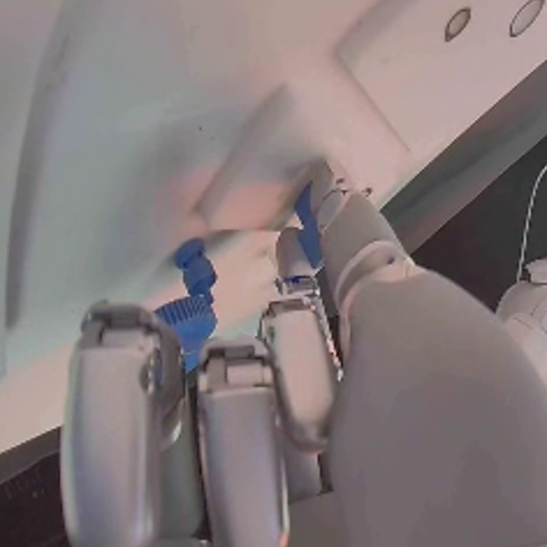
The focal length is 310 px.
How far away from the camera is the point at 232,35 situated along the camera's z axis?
7.3cm

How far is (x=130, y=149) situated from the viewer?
0.273 ft

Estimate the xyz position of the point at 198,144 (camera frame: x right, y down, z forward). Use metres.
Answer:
(-0.025, -0.032, 0.097)

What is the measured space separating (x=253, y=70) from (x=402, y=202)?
22.3 centimetres

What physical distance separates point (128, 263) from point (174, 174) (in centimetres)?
3.9

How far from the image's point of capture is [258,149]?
0.105m

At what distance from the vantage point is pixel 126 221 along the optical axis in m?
0.104

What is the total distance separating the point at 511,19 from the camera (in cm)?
9.4

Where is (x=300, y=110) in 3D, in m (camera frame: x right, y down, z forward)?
(0.007, -0.044, 0.101)

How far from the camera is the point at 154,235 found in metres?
0.119

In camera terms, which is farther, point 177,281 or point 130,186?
point 177,281

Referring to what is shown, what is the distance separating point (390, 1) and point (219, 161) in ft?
0.227

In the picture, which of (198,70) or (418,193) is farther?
(418,193)

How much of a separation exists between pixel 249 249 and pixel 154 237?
65mm

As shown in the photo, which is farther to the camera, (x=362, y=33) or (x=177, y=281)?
(x=177, y=281)

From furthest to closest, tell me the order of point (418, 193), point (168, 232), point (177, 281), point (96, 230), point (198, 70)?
point (418, 193) → point (177, 281) → point (168, 232) → point (96, 230) → point (198, 70)

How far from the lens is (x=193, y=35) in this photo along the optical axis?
0.222ft

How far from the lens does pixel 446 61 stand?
107 millimetres

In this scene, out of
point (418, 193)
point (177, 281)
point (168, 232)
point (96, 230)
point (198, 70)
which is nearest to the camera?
point (198, 70)

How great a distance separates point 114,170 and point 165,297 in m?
0.083

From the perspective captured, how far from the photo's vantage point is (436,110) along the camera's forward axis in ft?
0.470

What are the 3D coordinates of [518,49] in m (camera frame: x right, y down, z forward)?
(0.124, -0.105, 0.120)

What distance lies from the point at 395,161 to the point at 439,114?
0.035 metres
